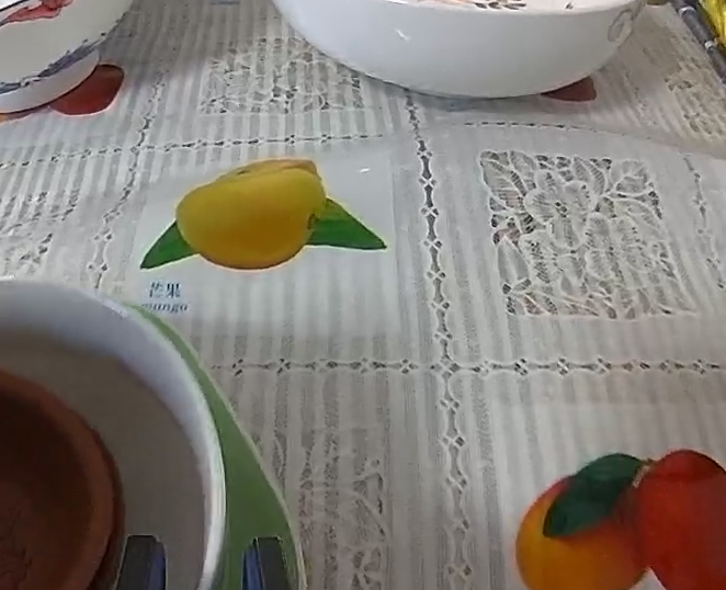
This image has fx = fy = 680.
straight-line distance the green plate at (246, 507) to the round table at (520, 320) - 131 mm.
the round table at (520, 320) depth (from camera) - 233 mm.
the surface at (490, 581) distance from viewpoint - 177 mm.
sensor-to-green plate at (246, 507) distance - 135 mm.
the surface at (453, 132) minus the surface at (354, 551) depth - 103 mm.
more remote of the surface at (97, 95) and the surface at (385, 505) - The surface at (97, 95).
